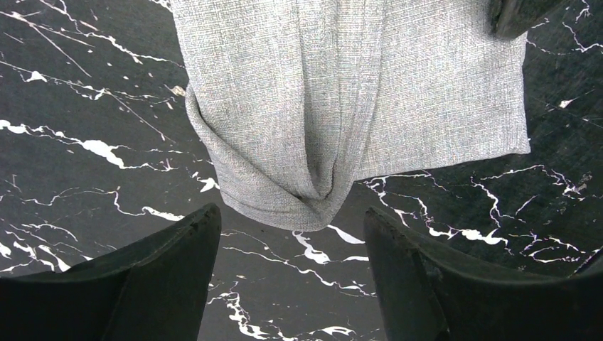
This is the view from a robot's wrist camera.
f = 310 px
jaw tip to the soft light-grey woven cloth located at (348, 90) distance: 2.8 inches
